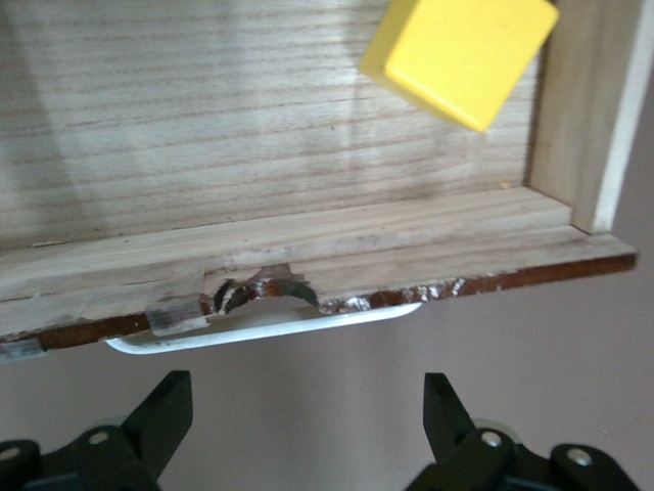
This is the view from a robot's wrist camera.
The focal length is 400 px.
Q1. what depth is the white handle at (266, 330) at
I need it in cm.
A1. approximately 21.5 cm

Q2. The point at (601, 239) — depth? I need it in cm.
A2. approximately 17.8 cm

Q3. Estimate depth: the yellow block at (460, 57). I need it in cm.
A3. approximately 14.3 cm

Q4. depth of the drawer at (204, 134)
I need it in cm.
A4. approximately 18.6 cm

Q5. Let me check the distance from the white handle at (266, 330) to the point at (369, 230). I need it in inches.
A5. approximately 3.2 in

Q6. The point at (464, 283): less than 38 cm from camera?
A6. yes

